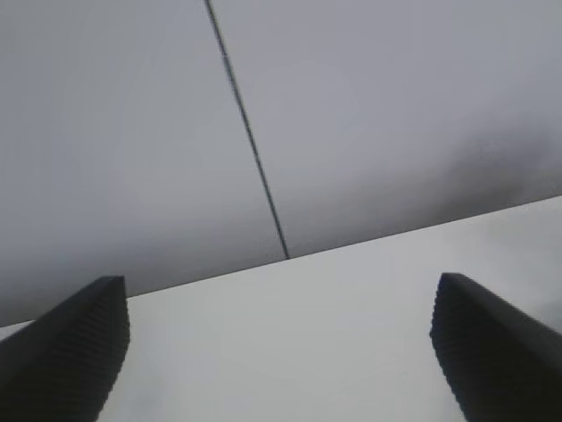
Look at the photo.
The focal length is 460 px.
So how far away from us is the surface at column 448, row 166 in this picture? Estimated at 54.1 cm.
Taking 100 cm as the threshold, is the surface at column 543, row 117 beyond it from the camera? No.
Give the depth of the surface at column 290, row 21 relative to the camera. Roughly 38.5 cm from the viewpoint.
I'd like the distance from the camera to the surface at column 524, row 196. 60.1 cm from the camera.
